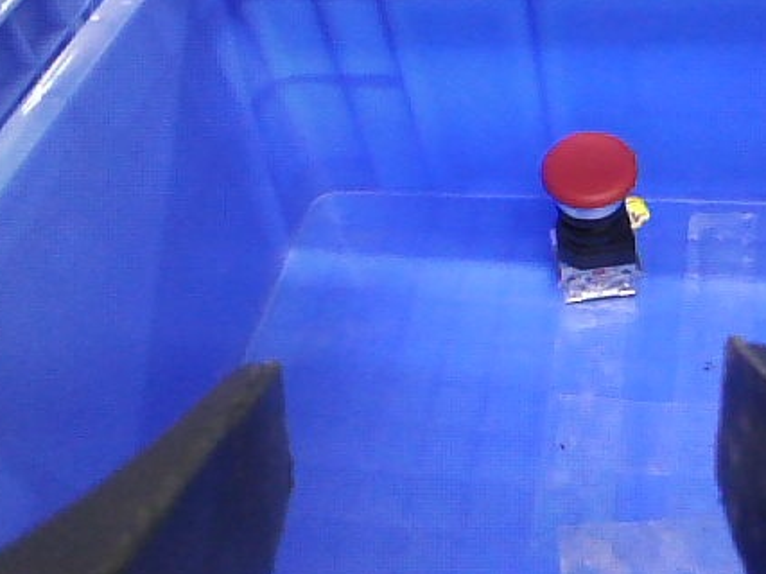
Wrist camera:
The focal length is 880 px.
end effector to the red button axial (inches): 9
